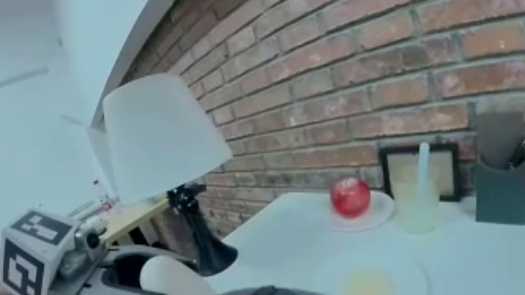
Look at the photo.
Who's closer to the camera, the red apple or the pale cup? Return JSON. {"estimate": "pale cup"}
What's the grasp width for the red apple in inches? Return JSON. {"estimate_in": 2.8}
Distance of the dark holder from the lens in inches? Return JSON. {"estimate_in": 11.0}
